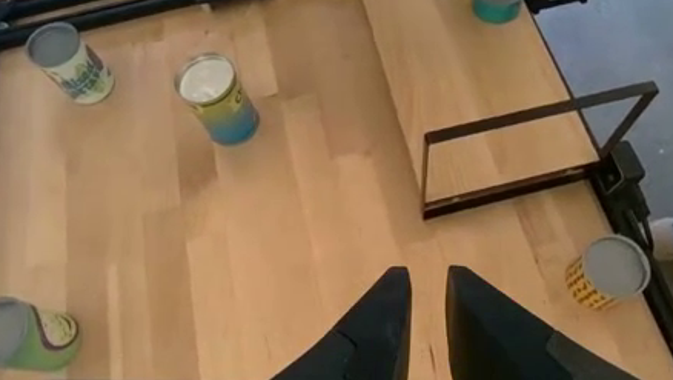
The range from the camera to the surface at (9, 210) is 64.3 cm.
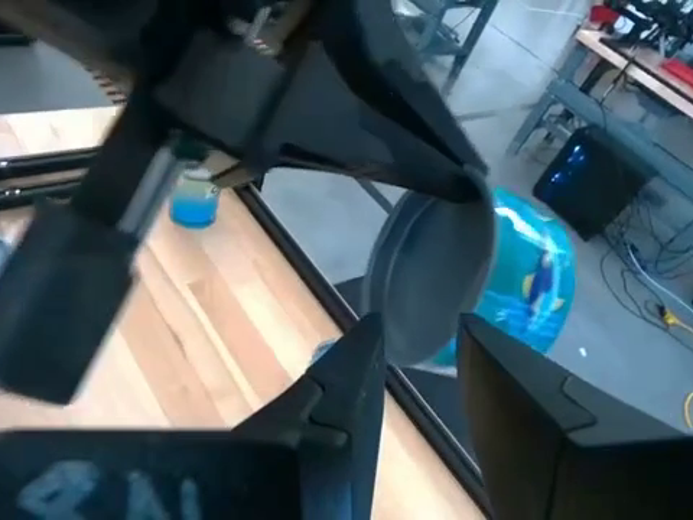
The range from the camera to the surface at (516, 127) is 339.5 cm.
